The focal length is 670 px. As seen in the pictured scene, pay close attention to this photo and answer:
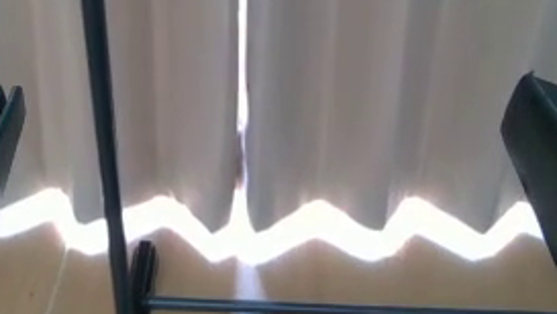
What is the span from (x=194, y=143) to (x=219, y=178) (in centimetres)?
6.7

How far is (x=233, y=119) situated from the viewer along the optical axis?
95.5 centimetres

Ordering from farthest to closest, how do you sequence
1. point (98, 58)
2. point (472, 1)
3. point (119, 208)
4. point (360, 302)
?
point (360, 302)
point (472, 1)
point (119, 208)
point (98, 58)

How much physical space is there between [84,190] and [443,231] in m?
0.574

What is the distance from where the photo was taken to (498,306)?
39.71 inches

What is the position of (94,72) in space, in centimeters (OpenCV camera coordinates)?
(-18.0, -8.3, 62.4)

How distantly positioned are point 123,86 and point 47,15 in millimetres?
150

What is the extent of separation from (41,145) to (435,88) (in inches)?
23.48

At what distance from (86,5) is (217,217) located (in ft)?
1.757

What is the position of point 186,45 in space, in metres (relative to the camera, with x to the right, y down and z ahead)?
(-0.131, -0.156, 0.907)

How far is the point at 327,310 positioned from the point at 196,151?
0.989 feet

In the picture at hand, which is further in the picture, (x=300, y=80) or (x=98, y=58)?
(x=300, y=80)

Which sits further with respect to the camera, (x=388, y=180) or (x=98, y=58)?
(x=388, y=180)

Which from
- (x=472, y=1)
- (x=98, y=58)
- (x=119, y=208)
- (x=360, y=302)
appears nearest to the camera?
(x=98, y=58)

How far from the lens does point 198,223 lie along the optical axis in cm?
107.5

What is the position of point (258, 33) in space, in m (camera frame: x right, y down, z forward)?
(-0.031, -0.166, 0.878)

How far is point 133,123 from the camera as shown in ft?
3.238

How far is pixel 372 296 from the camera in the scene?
39.81 inches

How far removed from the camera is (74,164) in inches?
38.99

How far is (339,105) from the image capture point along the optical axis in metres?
0.966

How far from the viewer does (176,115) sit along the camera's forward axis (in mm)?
981

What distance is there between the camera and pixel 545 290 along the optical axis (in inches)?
40.84

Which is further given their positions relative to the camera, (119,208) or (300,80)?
(300,80)
